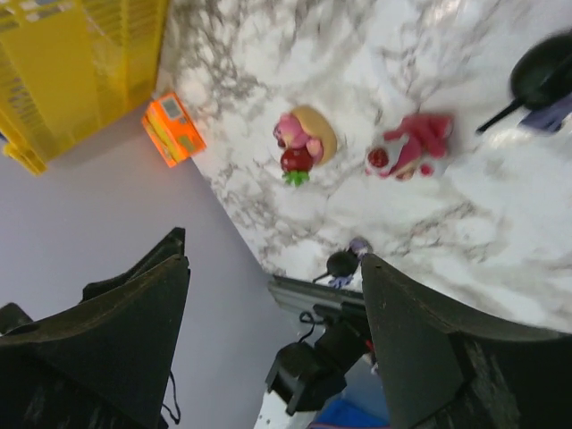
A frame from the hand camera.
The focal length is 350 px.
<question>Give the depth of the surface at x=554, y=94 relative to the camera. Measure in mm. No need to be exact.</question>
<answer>The surface at x=554, y=94 has a depth from the camera of 141 millimetres.</answer>
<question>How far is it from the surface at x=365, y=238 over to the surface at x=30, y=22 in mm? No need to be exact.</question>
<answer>Measured in 3D, the distance from the surface at x=365, y=238 to the surface at x=30, y=22 is 375 millimetres.</answer>
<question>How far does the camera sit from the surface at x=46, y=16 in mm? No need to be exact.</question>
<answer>The surface at x=46, y=16 appears at a camera distance of 308 millimetres.</answer>
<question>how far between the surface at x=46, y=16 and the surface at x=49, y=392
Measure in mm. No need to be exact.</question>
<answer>The actual distance between the surface at x=46, y=16 and the surface at x=49, y=392 is close to 365 millimetres.</answer>
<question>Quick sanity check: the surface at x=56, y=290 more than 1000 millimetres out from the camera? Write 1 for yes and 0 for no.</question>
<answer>0</answer>
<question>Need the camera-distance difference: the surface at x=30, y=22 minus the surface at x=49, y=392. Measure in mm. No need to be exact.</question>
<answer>Subtracting the depth of the surface at x=49, y=392 from that of the surface at x=30, y=22 gives 240 millimetres.</answer>
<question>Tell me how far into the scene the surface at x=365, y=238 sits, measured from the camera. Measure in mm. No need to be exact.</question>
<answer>The range from the camera to the surface at x=365, y=238 is 392 millimetres.</answer>
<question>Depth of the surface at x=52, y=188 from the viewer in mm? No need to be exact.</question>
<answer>The distance from the camera to the surface at x=52, y=188 comes out to 619 millimetres.</answer>
